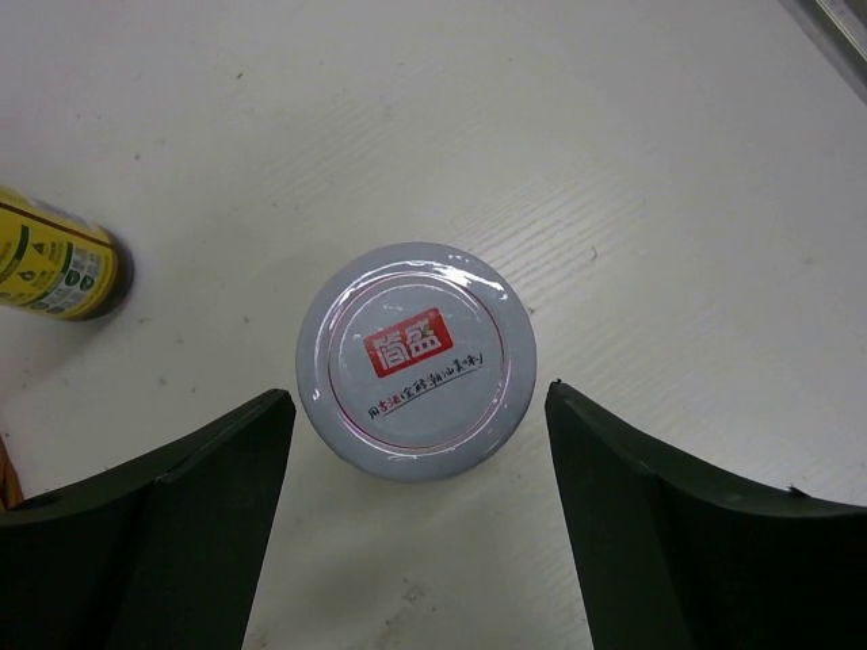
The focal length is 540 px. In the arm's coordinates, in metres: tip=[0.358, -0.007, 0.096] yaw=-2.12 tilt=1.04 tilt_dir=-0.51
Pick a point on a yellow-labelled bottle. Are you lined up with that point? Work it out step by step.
Yellow-labelled bottle: at (54, 271)
Where the gripper would land if lowered vertically: (418, 398)
Offset right in the picture: about -0.138 m
Offset up in the picture: about 0.051 m
Picture right, in the arm's axes = (cos(yaw), sin(yaw)) = (cos(-2.12), sin(-2.12)) = (-0.522, -0.853)
Picture up, in the arm's axes = (-sin(yaw), cos(yaw)) = (0.853, -0.522)
Move = offset right * picture right + offset up * picture up = -0.138 * (-0.522, -0.853) + 0.051 * (0.853, -0.522) = (0.116, 0.091) m
Goal = tip + move = (0.358, -0.007) + (0.116, 0.091) = (0.474, 0.084) m
Length of the move = sqrt(0.116^2 + 0.091^2) = 0.147 m
Lined up (within 0.02 m)? 0.147 >= 0.02, so no
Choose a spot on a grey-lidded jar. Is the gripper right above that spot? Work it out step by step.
Grey-lidded jar: at (416, 358)
Where the gripper would land if lowered vertically: (418, 398)
Offset right in the picture: about 0.001 m
Offset up in the picture: about 0.009 m
Picture right, in the arm's axes = (cos(yaw), sin(yaw)) = (cos(-2.12), sin(-2.12)) = (-0.522, -0.853)
Picture up, in the arm's axes = (-sin(yaw), cos(yaw)) = (0.853, -0.522)
Move = offset right * picture right + offset up * picture up = 0.001 * (-0.522, -0.853) + 0.009 * (0.853, -0.522) = (0.007, -0.006) m
Goal = tip + move = (0.358, -0.007) + (0.007, -0.006) = (0.365, -0.013) m
Length of the move = sqrt(0.007^2 + (-0.006)^2) = 0.009 m
Lined up (within 0.02 m)? 0.009 < 0.02, so yes
